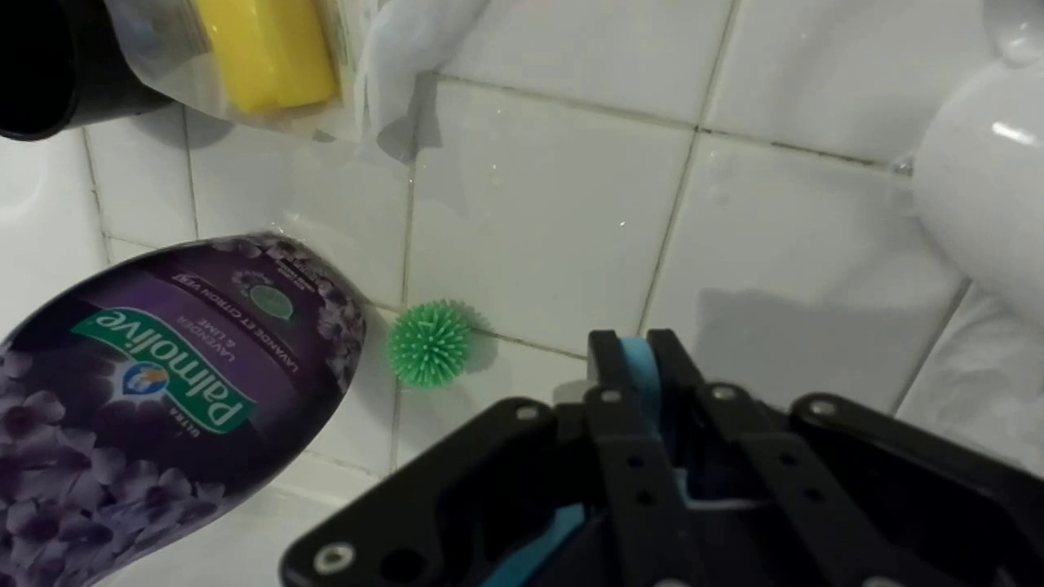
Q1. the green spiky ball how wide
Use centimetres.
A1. The green spiky ball: about 3.5cm.

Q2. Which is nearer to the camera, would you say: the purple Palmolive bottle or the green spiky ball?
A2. The purple Palmolive bottle.

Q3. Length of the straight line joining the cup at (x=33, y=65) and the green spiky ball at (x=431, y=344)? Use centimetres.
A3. About 19.2cm apart.

